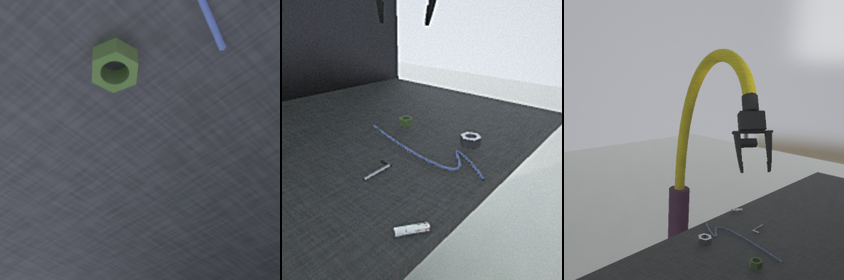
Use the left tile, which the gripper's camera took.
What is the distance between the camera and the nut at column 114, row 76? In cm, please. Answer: It's 35.1 cm away.
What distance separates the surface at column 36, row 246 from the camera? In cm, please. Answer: I'd say 52.6 cm.
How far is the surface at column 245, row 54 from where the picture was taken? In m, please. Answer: 0.351 m.
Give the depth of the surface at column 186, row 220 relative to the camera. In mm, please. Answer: The camera is 503 mm from the surface at column 186, row 220.
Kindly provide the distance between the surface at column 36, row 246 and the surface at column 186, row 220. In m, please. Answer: Somewhere around 0.168 m.
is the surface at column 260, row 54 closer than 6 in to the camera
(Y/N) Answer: N.
